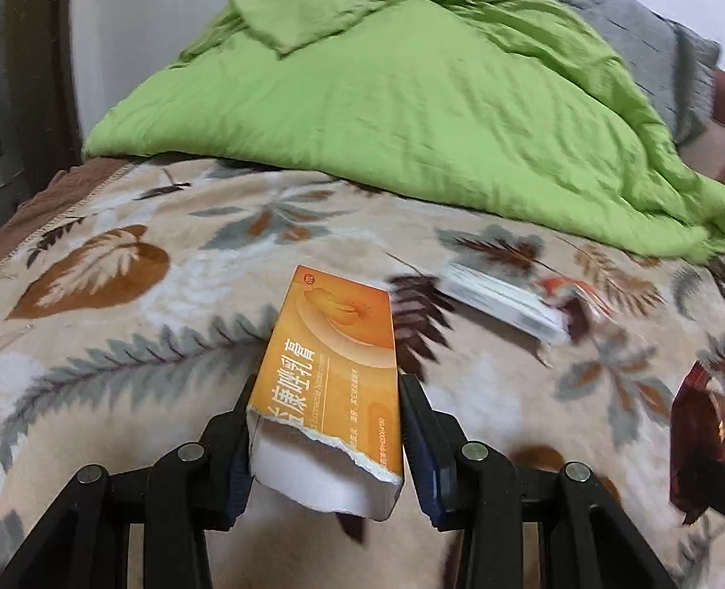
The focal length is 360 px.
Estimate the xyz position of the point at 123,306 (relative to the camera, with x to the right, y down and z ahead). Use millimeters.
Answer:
(-185, 10, 230)

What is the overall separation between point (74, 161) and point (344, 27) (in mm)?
824

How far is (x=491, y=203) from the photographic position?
442mm

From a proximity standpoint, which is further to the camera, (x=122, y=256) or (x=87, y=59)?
(x=87, y=59)

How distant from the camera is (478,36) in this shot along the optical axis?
54.1 cm

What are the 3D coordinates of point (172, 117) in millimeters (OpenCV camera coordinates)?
(-261, -250, 399)

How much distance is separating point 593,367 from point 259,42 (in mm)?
602

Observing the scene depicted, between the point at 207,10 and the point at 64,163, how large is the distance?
0.562 meters

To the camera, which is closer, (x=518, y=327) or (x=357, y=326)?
(x=357, y=326)

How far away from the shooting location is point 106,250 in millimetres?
259

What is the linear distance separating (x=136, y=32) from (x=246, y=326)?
0.960 m

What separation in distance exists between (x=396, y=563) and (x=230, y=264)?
25.2cm

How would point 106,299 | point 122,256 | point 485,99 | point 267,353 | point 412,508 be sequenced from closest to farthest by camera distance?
point 267,353, point 412,508, point 106,299, point 122,256, point 485,99

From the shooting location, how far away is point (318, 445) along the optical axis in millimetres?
82

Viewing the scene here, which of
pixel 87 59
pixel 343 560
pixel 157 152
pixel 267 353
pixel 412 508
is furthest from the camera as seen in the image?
pixel 87 59

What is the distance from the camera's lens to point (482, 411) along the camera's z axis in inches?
8.45

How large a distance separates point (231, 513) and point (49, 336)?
0.791 ft

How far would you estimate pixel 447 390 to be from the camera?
224 millimetres

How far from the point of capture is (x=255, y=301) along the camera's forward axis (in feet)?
0.826

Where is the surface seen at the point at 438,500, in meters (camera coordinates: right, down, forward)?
(0.018, 0.047, 0.070)

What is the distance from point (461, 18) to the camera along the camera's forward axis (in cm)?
56.4

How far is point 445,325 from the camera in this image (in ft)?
0.897

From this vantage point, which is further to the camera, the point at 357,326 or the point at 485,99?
the point at 485,99
